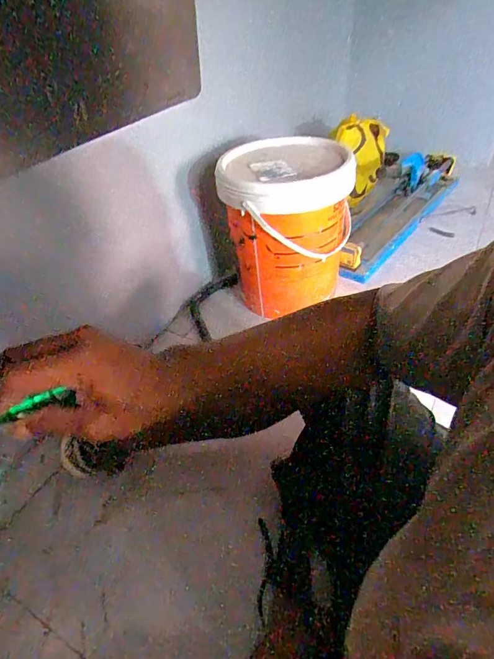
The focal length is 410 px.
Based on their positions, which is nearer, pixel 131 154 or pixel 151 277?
pixel 131 154

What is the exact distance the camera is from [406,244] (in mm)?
1265

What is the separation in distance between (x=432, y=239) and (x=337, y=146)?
1.744ft

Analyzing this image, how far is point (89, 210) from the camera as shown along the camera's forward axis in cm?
93.0

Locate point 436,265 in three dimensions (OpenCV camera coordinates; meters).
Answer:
(0.578, -0.194, 1.239)

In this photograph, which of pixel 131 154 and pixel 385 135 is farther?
pixel 385 135

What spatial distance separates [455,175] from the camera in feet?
5.131

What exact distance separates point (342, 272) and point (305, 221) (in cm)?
33.5

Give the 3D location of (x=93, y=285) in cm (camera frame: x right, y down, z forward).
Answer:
(-40.0, -11.5, 105.8)

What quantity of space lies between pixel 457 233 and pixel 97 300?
1120 millimetres

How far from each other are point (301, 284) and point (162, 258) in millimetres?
363

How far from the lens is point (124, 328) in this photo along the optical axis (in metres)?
1.170

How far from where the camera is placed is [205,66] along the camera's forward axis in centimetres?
69.7

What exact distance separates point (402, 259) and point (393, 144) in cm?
48.0

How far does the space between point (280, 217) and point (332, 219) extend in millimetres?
129

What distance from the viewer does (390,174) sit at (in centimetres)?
137.7

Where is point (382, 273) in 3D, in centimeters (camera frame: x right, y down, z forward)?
(39.0, -16.2, 116.9)

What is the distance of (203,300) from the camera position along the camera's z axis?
1125 mm

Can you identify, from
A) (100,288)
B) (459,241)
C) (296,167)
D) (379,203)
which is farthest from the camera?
(379,203)

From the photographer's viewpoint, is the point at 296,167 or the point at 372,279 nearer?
the point at 296,167

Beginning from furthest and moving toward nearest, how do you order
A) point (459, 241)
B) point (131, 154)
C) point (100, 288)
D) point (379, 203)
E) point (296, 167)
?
1. point (379, 203)
2. point (459, 241)
3. point (100, 288)
4. point (296, 167)
5. point (131, 154)

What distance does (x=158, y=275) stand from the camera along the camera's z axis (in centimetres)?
108.1

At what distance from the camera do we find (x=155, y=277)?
108.4 centimetres
